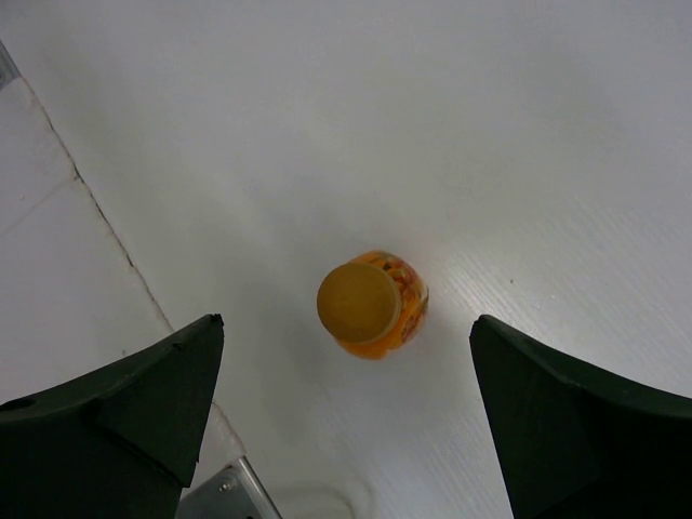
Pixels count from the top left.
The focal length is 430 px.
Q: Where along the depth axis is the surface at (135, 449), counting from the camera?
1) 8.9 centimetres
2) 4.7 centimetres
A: 1)
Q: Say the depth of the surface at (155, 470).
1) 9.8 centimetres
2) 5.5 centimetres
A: 1)
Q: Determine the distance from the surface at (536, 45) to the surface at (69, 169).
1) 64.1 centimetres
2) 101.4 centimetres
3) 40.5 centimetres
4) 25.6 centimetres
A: 3)
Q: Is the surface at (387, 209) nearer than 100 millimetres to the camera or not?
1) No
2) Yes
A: 1)
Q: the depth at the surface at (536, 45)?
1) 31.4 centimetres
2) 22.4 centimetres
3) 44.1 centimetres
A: 1)
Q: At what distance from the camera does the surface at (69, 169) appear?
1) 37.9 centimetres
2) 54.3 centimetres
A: 1)
